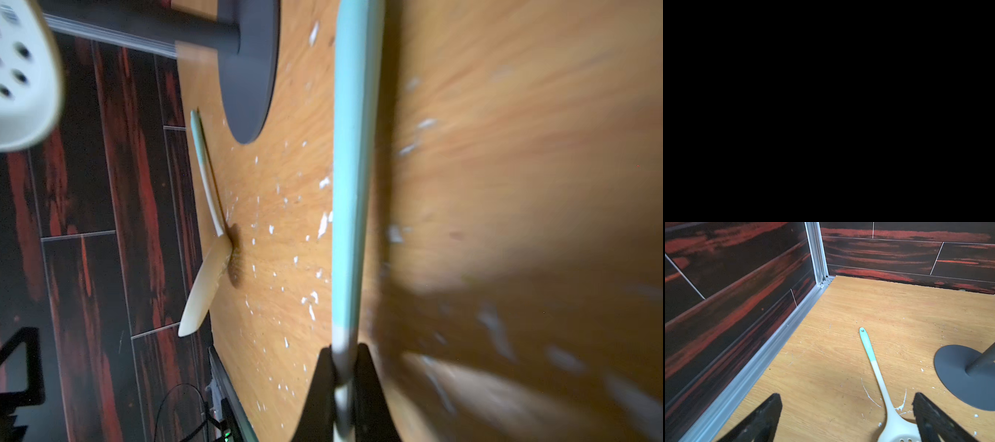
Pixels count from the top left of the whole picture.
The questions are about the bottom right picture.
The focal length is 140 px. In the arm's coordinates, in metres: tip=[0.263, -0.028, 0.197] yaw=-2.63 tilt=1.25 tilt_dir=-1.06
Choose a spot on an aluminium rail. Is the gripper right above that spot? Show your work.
Aluminium rail: pixel (763, 354)
Where the gripper would land: (846, 439)
Gap right in the picture ~ -0.229 m
Gap up in the picture ~ 0.176 m
Picture right, in the arm's axes = (cos(yaw), sin(yaw)) = (cos(-2.63), sin(-2.63)) = (-0.872, -0.490)
Picture up, in the arm's axes = (-sin(yaw), cos(yaw)) = (0.490, -0.872)
Move = gap right * picture right + gap up * picture up = -0.229 * (-0.872, -0.490) + 0.176 * (0.490, -0.872) = (0.286, -0.041) m
Target = tip + move = (0.263, -0.028) + (0.286, -0.041) = (0.549, -0.069) m
Distance to move = sqrt(0.286**2 + (-0.041)**2) = 0.289 m
Lined up (within 0.02 m)? 0.289 >= 0.02, so no
